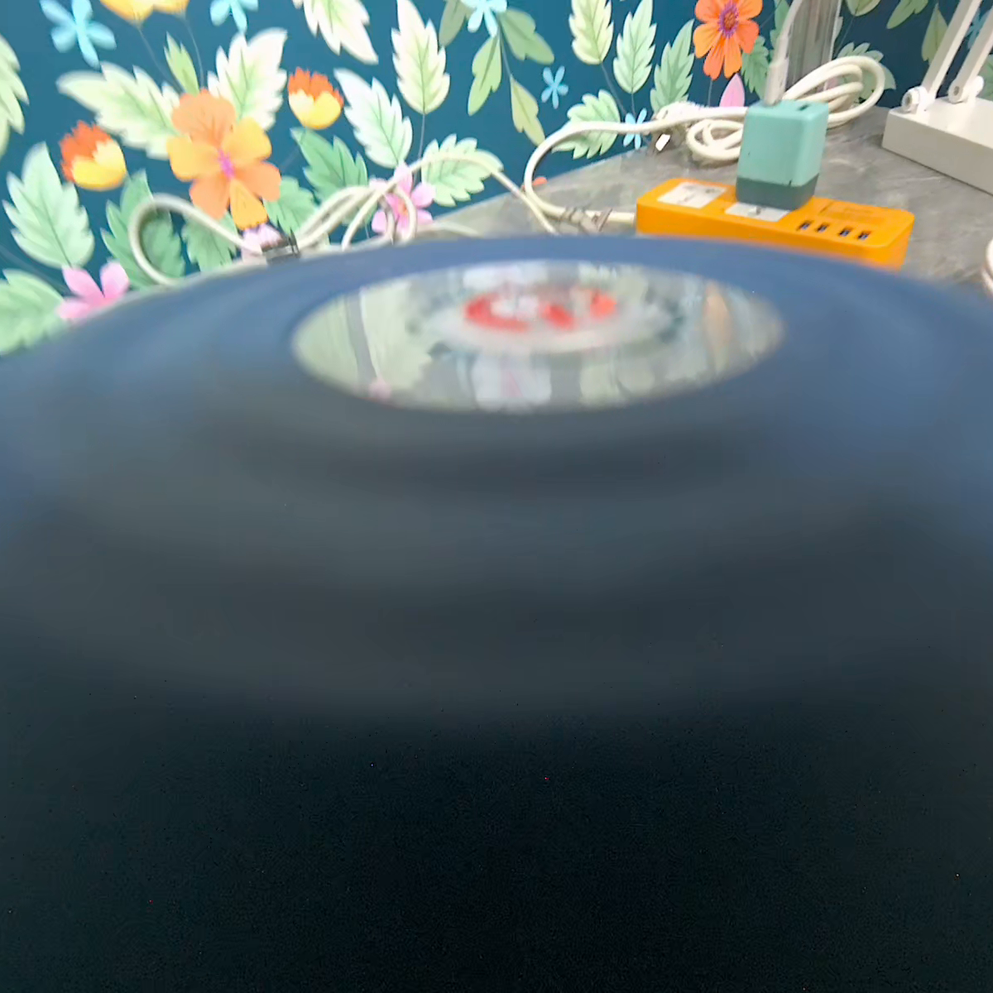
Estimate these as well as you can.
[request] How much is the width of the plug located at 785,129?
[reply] 45 millimetres
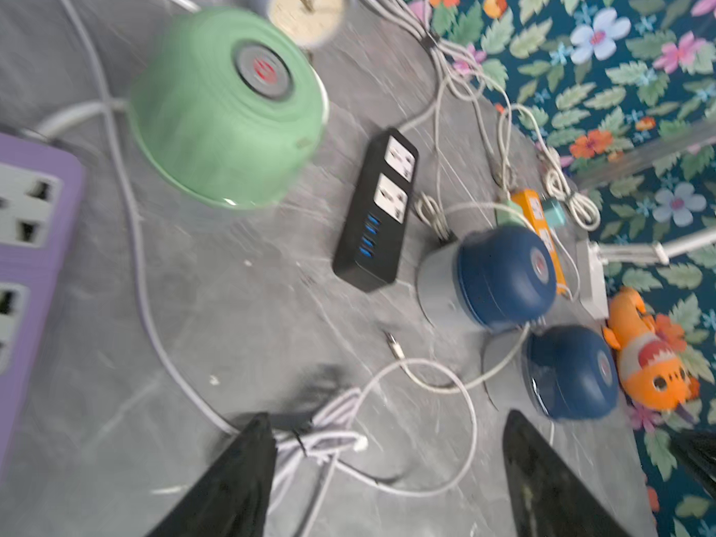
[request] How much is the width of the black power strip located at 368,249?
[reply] 55 millimetres
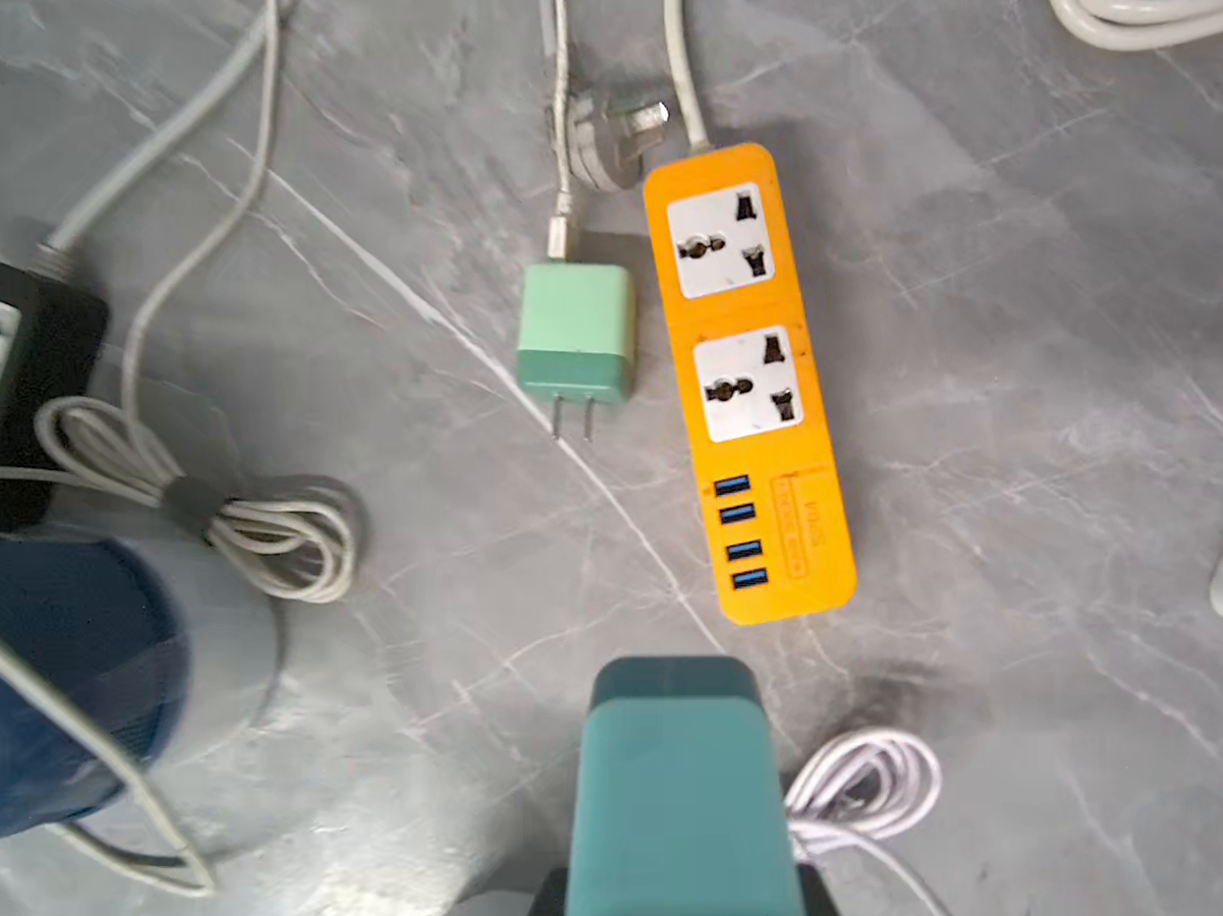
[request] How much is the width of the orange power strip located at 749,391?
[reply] 48 millimetres
